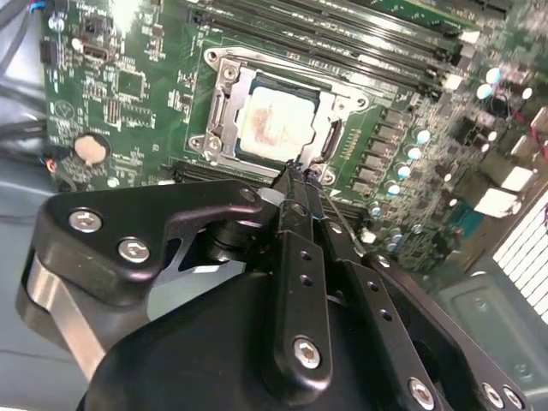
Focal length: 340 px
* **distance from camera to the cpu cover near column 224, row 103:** 20.5 centimetres
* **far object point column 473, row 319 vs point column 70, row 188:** point column 70, row 188
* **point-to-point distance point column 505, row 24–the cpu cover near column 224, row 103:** 16.4 centimetres
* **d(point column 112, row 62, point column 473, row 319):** 26.6 centimetres
